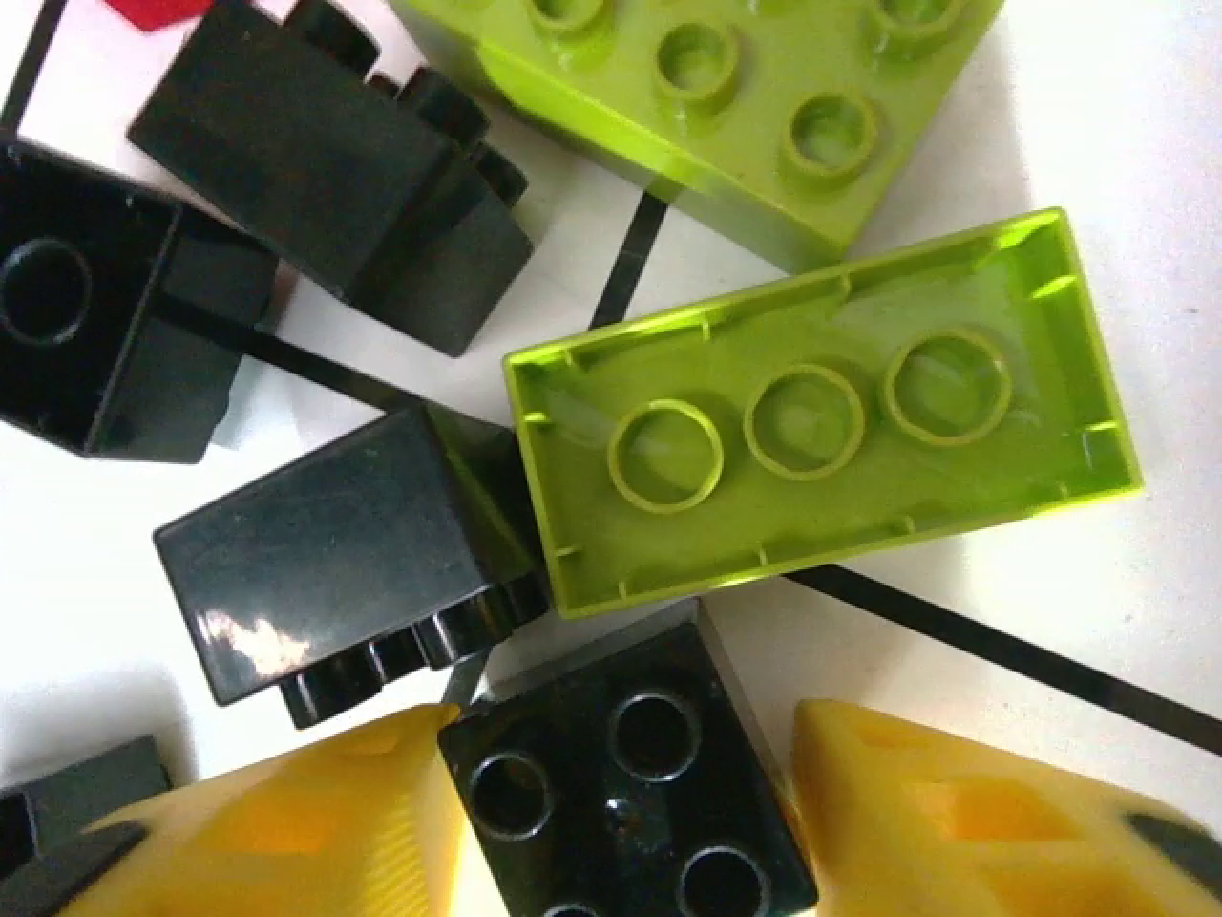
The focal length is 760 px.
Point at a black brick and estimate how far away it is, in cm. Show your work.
Pixel: (640, 805)
Endpoints: (489, 865), (760, 751)
Apparent size = √((760 - 489)² + (865 - 751)²) = 294 px
Actual size ≈ 3.0 cm
Distance from the camera = focal length × actual size / apparent size = 760 × 3.0 / 294 = 7.8 cm
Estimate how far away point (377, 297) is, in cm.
7.7
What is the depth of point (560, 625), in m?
0.100
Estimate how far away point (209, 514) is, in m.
0.074
